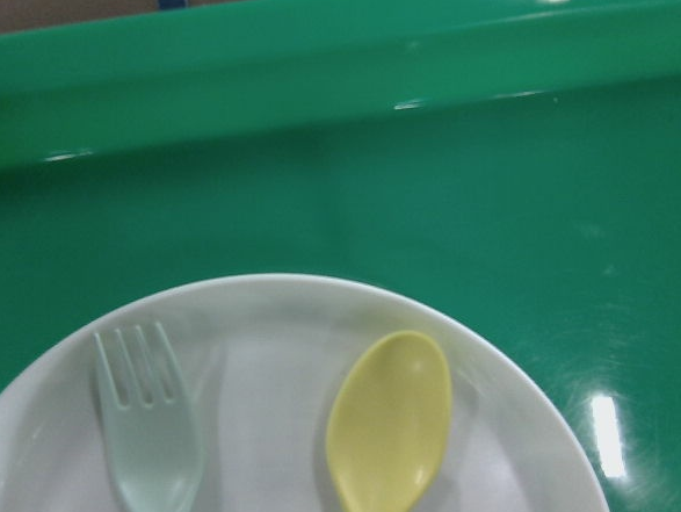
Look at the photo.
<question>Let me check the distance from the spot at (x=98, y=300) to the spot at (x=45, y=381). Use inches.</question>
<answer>1.1 inches.</answer>
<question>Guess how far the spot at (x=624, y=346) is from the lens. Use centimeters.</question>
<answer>16.6 centimeters.</answer>
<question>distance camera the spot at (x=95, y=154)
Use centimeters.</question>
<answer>15.3 centimeters.</answer>
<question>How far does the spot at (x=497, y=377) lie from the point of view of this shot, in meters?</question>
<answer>0.144 meters.</answer>
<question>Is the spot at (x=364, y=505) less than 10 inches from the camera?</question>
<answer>Yes.</answer>
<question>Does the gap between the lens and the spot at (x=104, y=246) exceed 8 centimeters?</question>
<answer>Yes.</answer>
